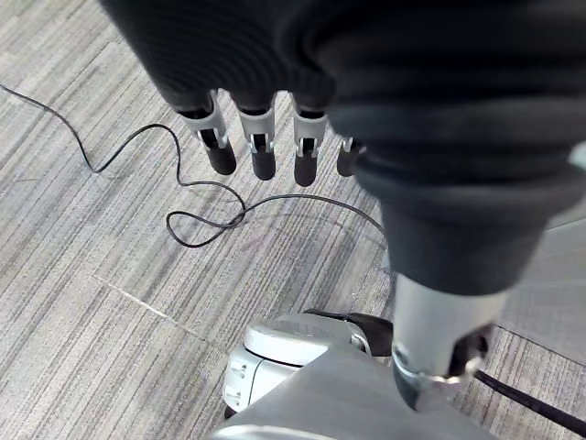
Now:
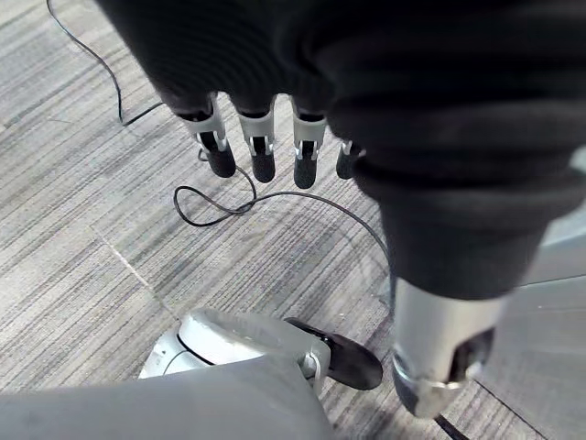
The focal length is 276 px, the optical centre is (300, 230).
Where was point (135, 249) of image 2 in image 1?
[143, 286]
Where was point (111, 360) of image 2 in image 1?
[154, 394]
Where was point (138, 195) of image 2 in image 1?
[130, 233]
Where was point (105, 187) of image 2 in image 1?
[94, 234]
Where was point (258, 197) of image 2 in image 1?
[247, 207]
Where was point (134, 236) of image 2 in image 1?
[138, 274]
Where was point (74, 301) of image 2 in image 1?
[101, 350]
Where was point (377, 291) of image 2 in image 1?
[380, 264]
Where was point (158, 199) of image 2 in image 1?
[150, 232]
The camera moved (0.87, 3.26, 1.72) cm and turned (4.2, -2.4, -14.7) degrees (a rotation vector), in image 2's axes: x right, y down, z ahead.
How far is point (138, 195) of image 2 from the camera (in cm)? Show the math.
Same point in image 1: (130, 233)
Lens distortion: small
Corrected for the turn = (130, 233) rotated by (-4.2, 2.4, 14.7) degrees = (148, 212)
Shift in y = 212 − 195 = 17 px
Pixels from centre = 212 − 230 = -18 px
Depth = (focal length × move down − pixels from centre × move ahead) / shift = (276 × 3.26 − (-18) × 1.72) / 17 = (899.76 − (-30.96)) / 17 = 930.72 / 17 = 54.7 cm
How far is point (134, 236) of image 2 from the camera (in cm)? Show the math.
Same point in image 1: (138, 274)
Lens distortion: small
Corrected for the turn = (138, 274) rotated by (-4.2, 2.4, 14.7) degrees = (143, 253)
Shift in y = 253 − 236 = 17 px
Pixels from centre = 253 − 230 = 23 px
Depth = (focal length × move down − pixels from centre × move ahead) / shift = (276 × 3.26 − 23 × 1.72) / 17 = (899.76 − 39.56) / 17 = 860.2 / 17 = 50.6 cm
